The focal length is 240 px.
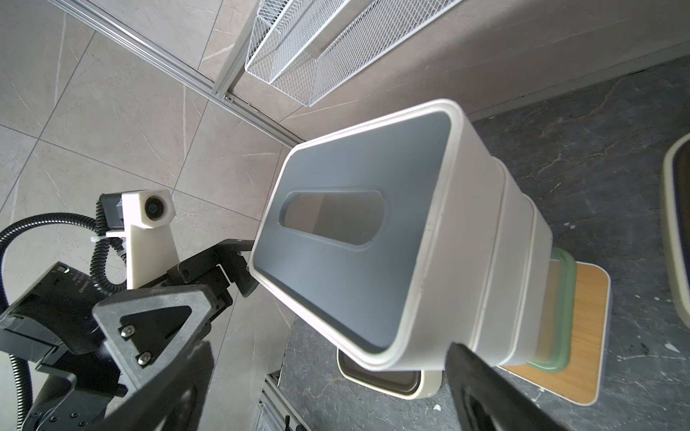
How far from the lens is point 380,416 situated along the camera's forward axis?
46.9 cm

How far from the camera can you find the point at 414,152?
127 millimetres

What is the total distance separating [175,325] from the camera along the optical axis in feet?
0.55

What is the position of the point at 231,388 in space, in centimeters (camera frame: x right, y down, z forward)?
(-30.2, 48.3, 72.6)

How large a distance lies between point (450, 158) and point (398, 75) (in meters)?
0.46

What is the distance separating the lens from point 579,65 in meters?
0.38

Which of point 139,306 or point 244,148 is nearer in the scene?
point 139,306

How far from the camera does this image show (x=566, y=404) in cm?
29.8

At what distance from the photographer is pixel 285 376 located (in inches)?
28.41

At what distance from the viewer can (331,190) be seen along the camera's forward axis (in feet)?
0.56

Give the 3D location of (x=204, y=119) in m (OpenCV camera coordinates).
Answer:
(-0.369, -0.259, 0.697)

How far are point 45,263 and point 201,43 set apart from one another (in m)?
0.56

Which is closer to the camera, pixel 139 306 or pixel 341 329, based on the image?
pixel 341 329

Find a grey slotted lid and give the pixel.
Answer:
(354,242)

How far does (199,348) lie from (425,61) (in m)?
0.53

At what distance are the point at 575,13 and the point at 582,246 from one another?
0.29 metres

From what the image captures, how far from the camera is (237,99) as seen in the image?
2.381 ft

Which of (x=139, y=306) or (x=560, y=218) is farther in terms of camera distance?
(x=560, y=218)
